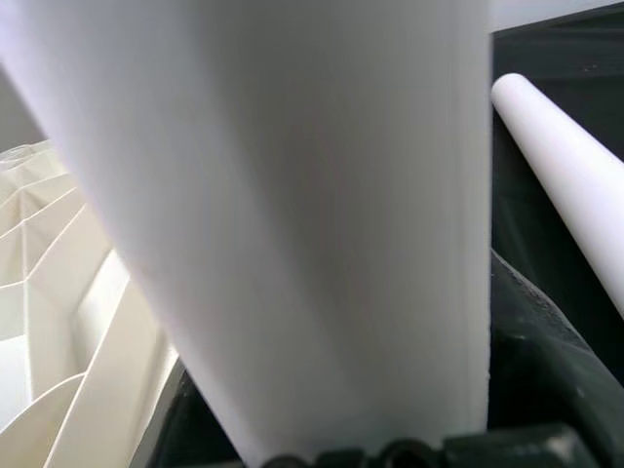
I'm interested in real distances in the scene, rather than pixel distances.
Prompt: Quick check: how far is the spot at pixel x=189, y=163 from the spot at pixel x=461, y=158?
Response: 0.035 m

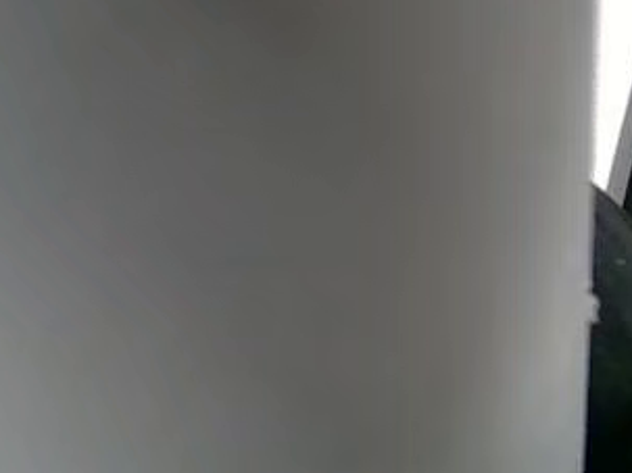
Prompt: Quick check: how far is the spot at pixel x=213, y=271 from the spot at pixel x=192, y=436?
Response: 0.015 m

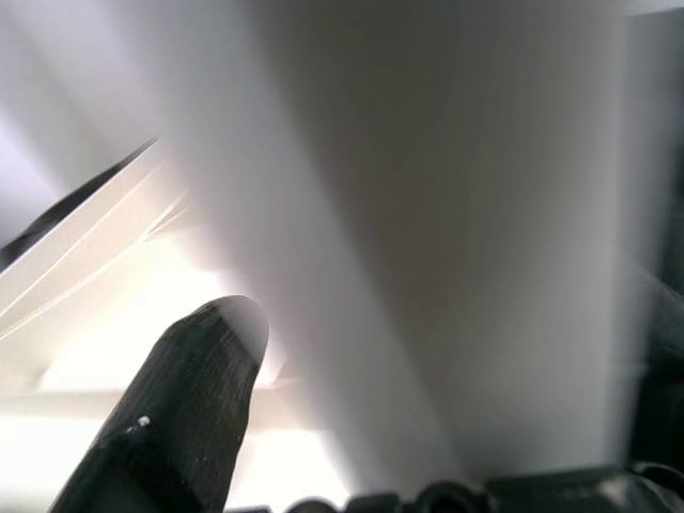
Prompt: Quick check: how far is the spot at pixel x=569, y=494 from the spot at pixel x=252, y=352?
Response: 0.057 m

